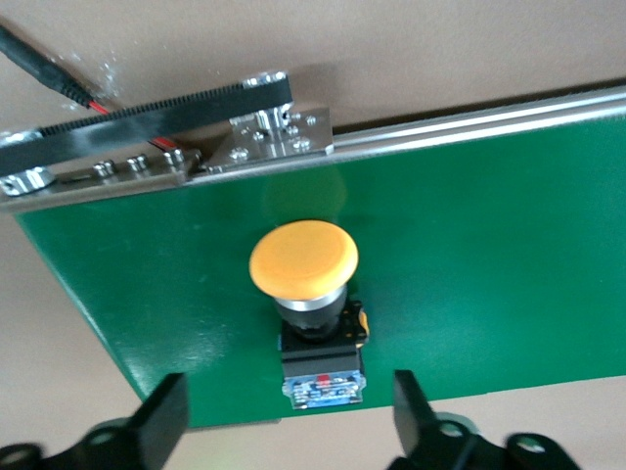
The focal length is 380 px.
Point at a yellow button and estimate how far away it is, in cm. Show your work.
Location: (305, 258)
Opposite edges: (250, 260), (357, 260)
Size in the image = 357 - 250 = 107 px
Real size ≈ 4.1 cm
Distance = focal length * real size / size in the image = 380 * 4.1 / 107 = 14.6 cm
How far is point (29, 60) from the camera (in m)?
0.177
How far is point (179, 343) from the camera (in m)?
0.187
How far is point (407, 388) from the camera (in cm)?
13.4
